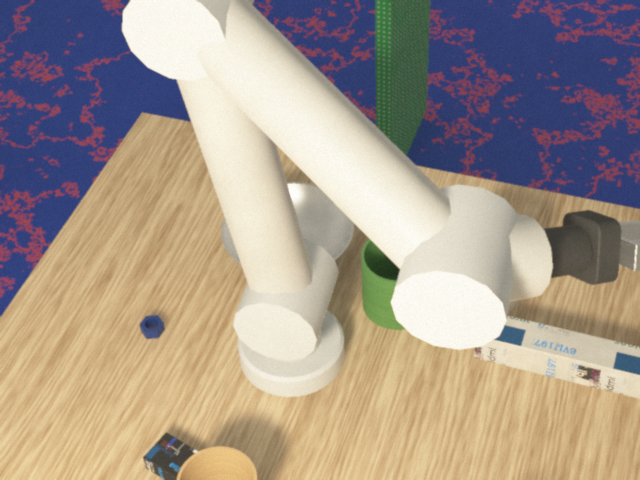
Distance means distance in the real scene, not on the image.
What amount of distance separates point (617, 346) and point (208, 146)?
531 mm

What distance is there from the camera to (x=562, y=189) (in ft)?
9.448

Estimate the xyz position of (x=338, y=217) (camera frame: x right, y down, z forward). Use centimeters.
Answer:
(2.4, -2.9, 147.8)

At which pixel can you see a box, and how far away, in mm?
(167, 457), 1230 mm

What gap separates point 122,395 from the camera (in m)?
1.319

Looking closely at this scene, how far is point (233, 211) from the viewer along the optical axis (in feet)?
3.751

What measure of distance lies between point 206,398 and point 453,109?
195.0cm

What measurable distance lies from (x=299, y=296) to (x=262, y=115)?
30.2 centimetres

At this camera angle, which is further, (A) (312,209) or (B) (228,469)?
(A) (312,209)

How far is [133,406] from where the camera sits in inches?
51.48

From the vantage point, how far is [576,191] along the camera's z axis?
9.424 feet

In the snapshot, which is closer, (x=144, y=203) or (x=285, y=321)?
(x=285, y=321)

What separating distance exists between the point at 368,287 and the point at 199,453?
30.2cm

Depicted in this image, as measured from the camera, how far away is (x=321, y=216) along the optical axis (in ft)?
4.902

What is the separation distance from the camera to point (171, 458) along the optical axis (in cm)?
122.9

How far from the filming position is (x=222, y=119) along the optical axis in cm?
105.9

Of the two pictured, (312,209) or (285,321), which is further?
(312,209)

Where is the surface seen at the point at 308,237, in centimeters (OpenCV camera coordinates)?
(-1.5, -0.3, 148.1)
